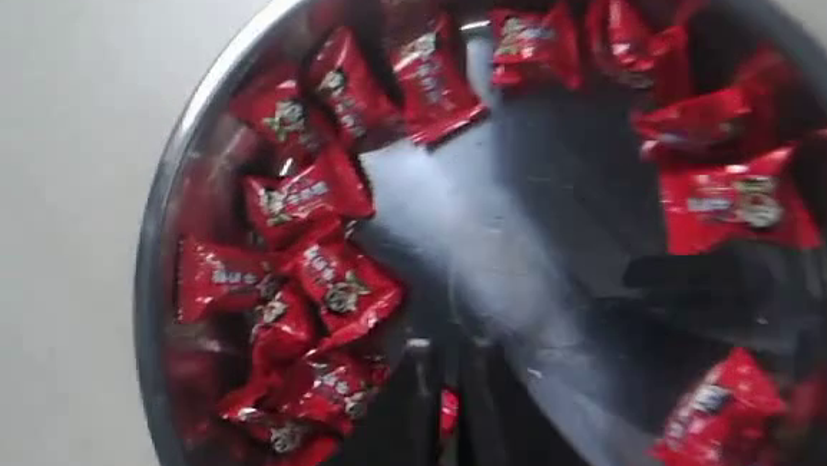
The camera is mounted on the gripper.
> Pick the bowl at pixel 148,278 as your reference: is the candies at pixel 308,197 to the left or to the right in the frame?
right
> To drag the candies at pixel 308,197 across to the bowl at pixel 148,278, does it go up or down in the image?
down
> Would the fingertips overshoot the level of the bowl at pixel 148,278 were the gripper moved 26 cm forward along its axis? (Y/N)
Y
